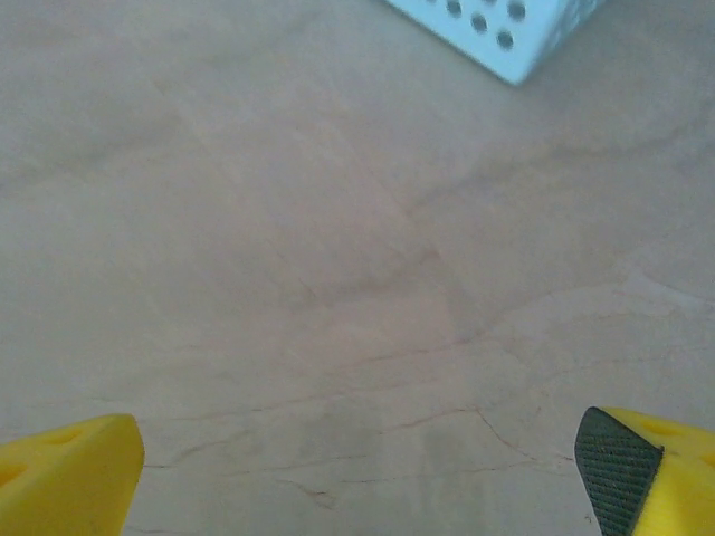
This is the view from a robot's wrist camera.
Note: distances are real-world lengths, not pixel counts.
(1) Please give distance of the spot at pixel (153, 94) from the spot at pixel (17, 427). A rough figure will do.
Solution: roughly 16 cm
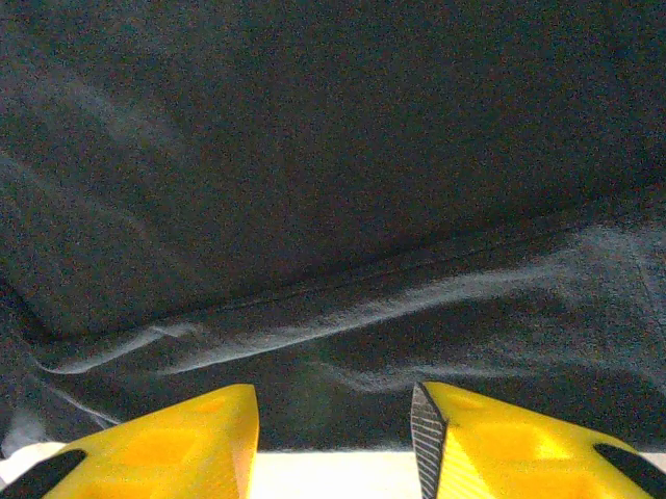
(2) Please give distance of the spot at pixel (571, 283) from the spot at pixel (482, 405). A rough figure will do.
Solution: roughly 9 cm
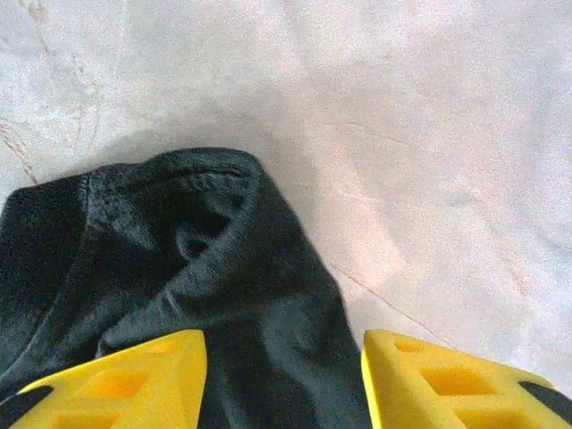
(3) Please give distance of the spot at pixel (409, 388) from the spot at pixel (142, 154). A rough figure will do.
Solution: roughly 8 cm
